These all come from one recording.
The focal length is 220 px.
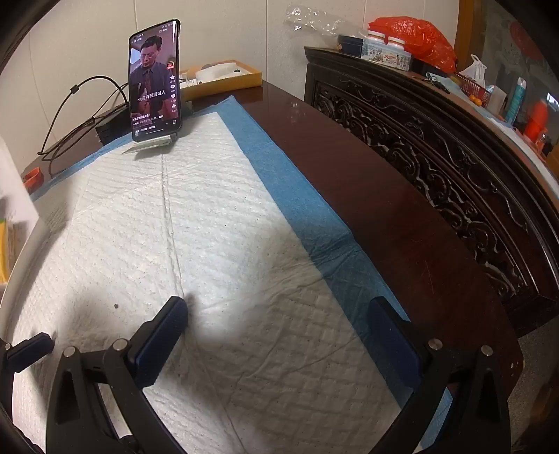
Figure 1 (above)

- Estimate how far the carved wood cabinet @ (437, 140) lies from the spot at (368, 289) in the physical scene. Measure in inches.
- Measured point to point, the spot at (368, 289) and the carved wood cabinet @ (437, 140) are 15.2 inches apart.
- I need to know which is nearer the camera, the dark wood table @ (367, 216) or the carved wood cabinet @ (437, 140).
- The dark wood table @ (367, 216) and the carved wood cabinet @ (437, 140) differ in depth, and the closer of them is the dark wood table.
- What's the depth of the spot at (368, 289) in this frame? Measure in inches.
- In camera coordinates, the spot at (368, 289) has a depth of 4.7 inches.
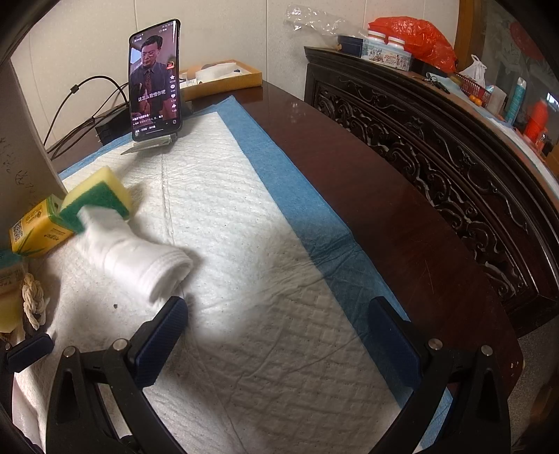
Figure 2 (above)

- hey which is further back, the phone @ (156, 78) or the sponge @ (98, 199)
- Between the sponge @ (98, 199) and the phone @ (156, 78), the one that lies farther from the camera is the phone.
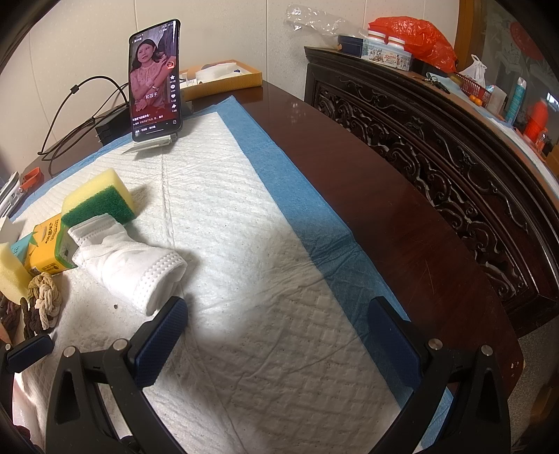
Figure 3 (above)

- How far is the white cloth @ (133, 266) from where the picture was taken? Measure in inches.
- The distance between the lens and the white cloth @ (133, 266) is 3.7 inches.
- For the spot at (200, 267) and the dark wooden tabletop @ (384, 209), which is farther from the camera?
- Between the dark wooden tabletop @ (384, 209) and the spot at (200, 267), the one that lies farther from the camera is the dark wooden tabletop @ (384, 209).
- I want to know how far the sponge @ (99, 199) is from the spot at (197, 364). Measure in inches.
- The spot at (197, 364) lies at a distance from the sponge @ (99, 199) of about 5.2 inches.
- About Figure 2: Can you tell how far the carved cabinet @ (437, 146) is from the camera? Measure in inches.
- The camera sees the carved cabinet @ (437, 146) at a depth of 12.3 inches.
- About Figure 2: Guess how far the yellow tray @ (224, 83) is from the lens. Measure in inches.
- The depth of the yellow tray @ (224, 83) is 12.7 inches.
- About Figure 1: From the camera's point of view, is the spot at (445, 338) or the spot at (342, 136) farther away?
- Looking at the spot at (342, 136) and the spot at (445, 338), the one further back is the spot at (342, 136).
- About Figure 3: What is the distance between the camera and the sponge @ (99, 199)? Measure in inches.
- The camera sees the sponge @ (99, 199) at a depth of 4.7 inches.
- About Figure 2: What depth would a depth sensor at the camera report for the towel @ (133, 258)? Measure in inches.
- The distance between the camera and the towel @ (133, 258) comes out to 4.1 inches.
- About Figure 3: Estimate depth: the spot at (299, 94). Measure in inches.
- The spot at (299, 94) lies at roughly 26.7 inches from the camera.
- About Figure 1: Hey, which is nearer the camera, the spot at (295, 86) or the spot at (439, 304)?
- Comparing the spot at (295, 86) with the spot at (439, 304), the nearer to the camera is the spot at (439, 304).
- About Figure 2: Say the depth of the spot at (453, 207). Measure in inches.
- In camera coordinates, the spot at (453, 207) has a depth of 12.8 inches.
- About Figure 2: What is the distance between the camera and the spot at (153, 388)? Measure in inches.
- From the lens, the spot at (153, 388) is about 3.2 inches away.
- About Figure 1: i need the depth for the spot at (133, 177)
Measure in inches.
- The range from the camera to the spot at (133, 177) is 7.3 inches.
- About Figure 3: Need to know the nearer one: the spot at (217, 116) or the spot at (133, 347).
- The spot at (217, 116) and the spot at (133, 347) differ in depth, and the closer of them is the spot at (133, 347).
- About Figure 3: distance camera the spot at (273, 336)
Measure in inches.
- The spot at (273, 336) is at a depth of 4.1 inches.
